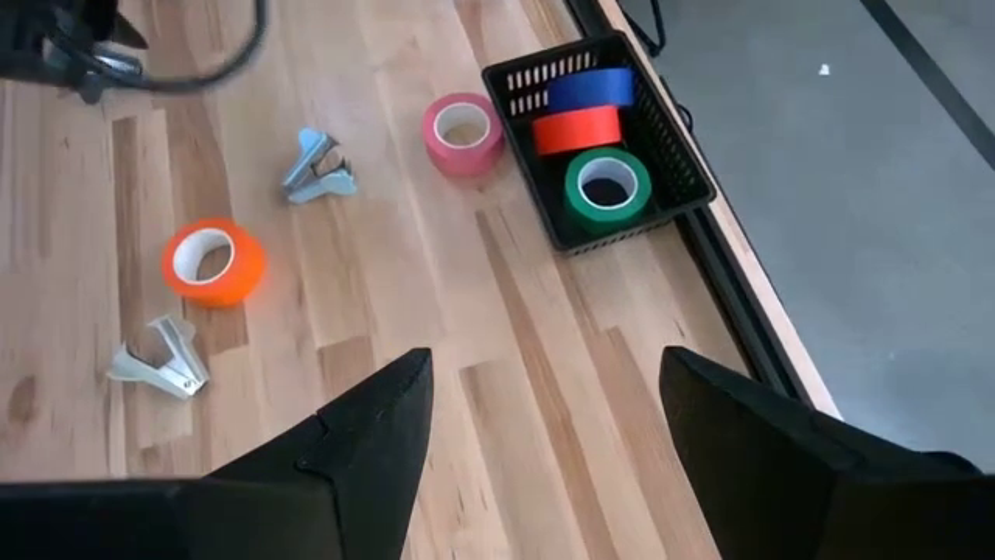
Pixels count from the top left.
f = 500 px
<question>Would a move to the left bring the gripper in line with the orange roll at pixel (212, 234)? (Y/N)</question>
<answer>Y</answer>
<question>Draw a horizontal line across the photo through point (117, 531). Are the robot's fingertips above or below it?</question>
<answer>The robot's fingertips appear above point (117, 531) in the photo.</answer>
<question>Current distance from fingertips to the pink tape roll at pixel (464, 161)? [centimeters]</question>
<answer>Roughly 29.4 centimeters.</answer>
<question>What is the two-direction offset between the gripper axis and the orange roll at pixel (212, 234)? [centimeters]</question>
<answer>It's 22.1 centimeters to the left and 3.9 centimeters down in the gripper's frame.</answer>
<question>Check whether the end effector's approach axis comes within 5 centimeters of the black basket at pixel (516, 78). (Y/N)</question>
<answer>N</answer>
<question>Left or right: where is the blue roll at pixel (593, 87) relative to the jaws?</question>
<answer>Pretty sure it's right.</answer>
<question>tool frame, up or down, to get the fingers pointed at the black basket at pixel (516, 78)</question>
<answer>You'd move up.</answer>
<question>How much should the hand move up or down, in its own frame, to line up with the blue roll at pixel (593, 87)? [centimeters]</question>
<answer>The gripper's vertical error to the blue roll at pixel (593, 87), expressed in its own frame, is 5.8 centimeters up.</answer>
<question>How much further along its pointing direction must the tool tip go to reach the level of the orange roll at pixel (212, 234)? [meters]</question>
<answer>0.250 meters or so.</answer>
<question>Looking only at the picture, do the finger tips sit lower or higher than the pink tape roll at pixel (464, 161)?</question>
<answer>In the picture, the finger tips appear lower than the pink tape roll at pixel (464, 161).</answer>
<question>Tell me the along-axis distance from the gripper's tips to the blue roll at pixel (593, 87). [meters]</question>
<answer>About 0.268 meters along the axis.</answer>
